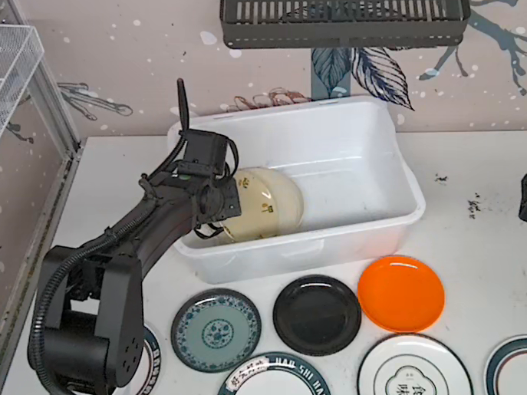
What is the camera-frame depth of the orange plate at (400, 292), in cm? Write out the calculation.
Opposite edges: (368, 261), (431, 324)
Real size ≈ 15.5 cm
Size in pixels = sqrt((431 - 368)^2 + (324 - 261)^2) = 89 px
Focal length ≈ 560 px
Depth = focal length * real size / size in pixels = 560 * 15.5 / 89 = 97.5 cm
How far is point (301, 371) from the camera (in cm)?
88.8
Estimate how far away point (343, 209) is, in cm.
111.7
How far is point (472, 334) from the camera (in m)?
0.94
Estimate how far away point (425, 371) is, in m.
0.90
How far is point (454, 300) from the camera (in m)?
0.98
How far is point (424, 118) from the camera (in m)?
1.26
